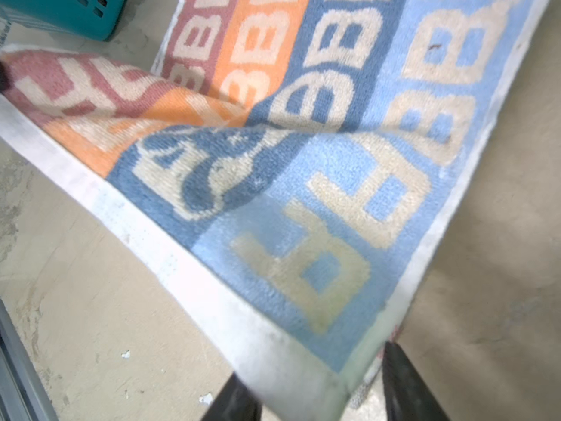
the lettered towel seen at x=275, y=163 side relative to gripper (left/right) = Left.
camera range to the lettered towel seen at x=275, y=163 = 12 centimetres.
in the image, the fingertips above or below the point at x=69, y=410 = Above.
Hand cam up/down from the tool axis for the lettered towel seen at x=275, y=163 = Up.
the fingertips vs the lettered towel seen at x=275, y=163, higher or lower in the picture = Lower.
